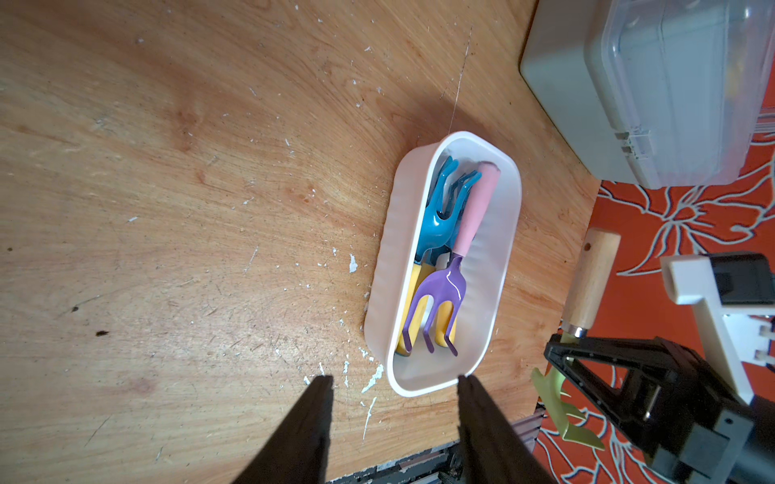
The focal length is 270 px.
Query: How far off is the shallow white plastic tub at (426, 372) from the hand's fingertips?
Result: 23.0cm
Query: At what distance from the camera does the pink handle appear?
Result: 31.1cm
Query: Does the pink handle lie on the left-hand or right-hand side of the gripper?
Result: right
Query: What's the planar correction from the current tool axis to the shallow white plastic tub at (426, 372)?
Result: right: 3.9cm, then down: 17.7cm
